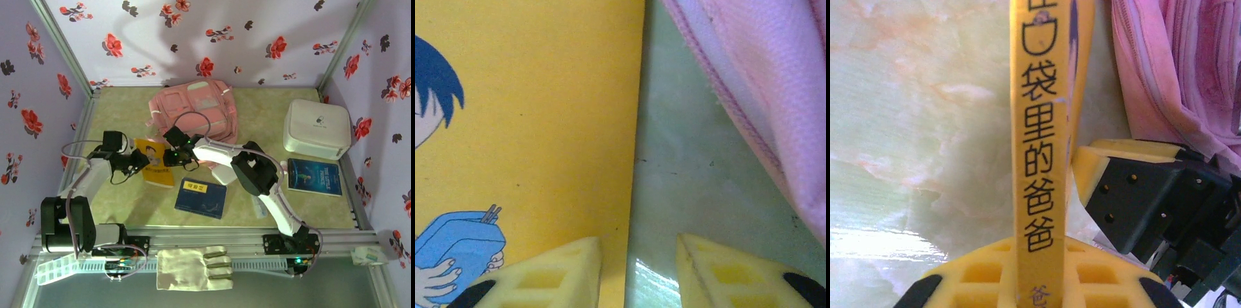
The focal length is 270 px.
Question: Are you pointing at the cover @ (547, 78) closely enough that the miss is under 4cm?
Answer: No.

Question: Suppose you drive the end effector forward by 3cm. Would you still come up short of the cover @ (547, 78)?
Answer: No.

